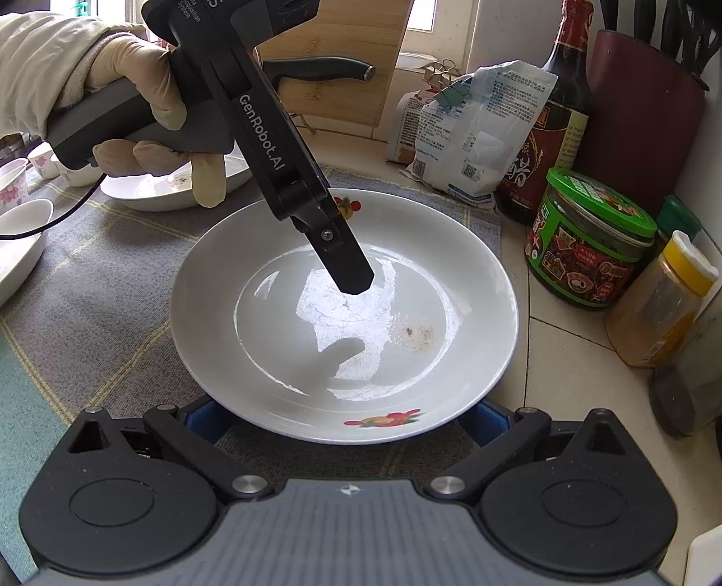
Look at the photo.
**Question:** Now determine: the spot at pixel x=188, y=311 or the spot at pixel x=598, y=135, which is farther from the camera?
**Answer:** the spot at pixel x=598, y=135

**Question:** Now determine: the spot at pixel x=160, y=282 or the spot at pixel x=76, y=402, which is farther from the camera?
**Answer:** the spot at pixel x=160, y=282

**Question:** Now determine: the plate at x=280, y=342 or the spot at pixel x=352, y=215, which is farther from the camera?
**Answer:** the spot at pixel x=352, y=215

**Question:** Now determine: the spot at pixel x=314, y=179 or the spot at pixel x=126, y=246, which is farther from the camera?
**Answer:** the spot at pixel x=126, y=246

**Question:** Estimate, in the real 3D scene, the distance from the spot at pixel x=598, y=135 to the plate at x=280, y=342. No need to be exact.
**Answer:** 312mm

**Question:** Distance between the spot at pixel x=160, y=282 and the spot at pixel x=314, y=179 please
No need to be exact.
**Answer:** 152mm

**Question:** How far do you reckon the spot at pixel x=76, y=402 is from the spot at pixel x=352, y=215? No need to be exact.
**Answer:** 207mm

